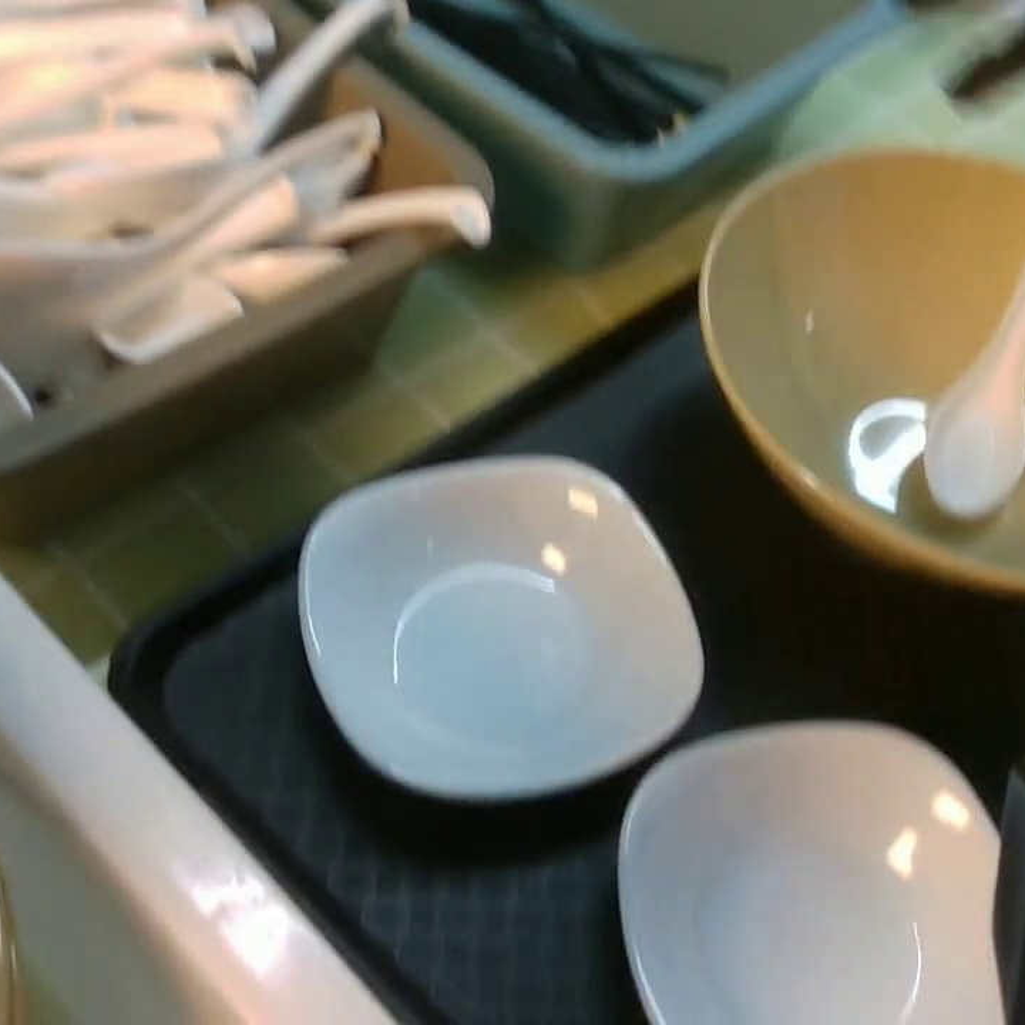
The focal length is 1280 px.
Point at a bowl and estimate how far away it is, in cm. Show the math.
Location: (501, 642)
Edge pixels: (311, 666), (683, 592)
Size in the image = √((683 − 311)² + (666 − 592)²) = 379 px
Real size ≈ 12.5 cm
Depth = focal length × real size / size in the image = 1280 × 12.5 / 379 = 42.2 cm
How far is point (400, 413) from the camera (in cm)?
51.1
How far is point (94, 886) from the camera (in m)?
0.256
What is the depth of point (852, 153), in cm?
52.3
